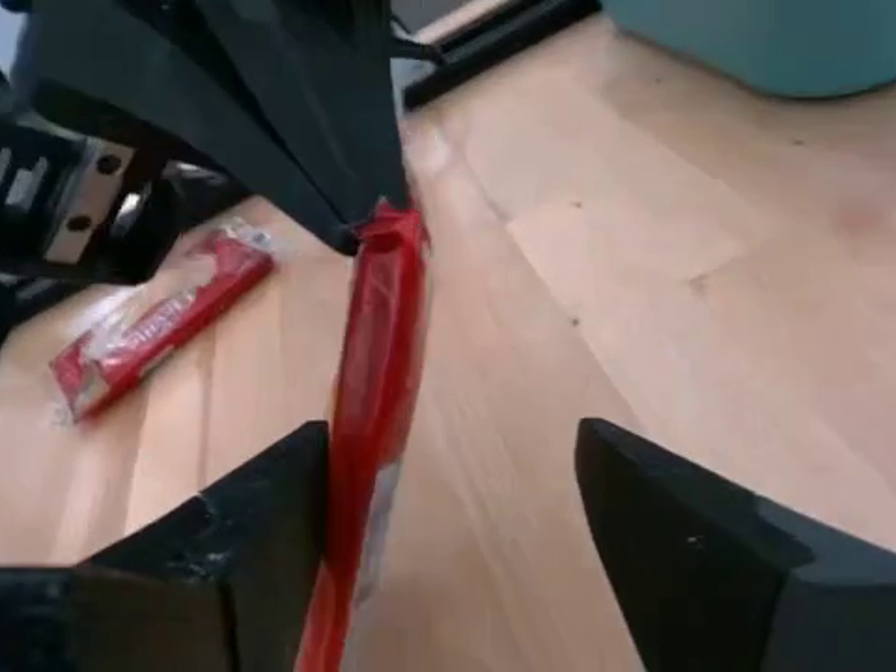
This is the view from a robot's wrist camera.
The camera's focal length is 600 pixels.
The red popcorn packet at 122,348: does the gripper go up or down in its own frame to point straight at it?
down
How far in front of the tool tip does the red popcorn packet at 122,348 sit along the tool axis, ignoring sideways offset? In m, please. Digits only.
0.266
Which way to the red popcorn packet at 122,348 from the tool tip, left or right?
left
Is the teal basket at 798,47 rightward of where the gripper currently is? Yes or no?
Yes.
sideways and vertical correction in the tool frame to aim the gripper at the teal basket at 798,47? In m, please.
0.170 to the right; 0.084 up
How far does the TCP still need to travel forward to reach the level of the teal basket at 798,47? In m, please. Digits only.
0.200
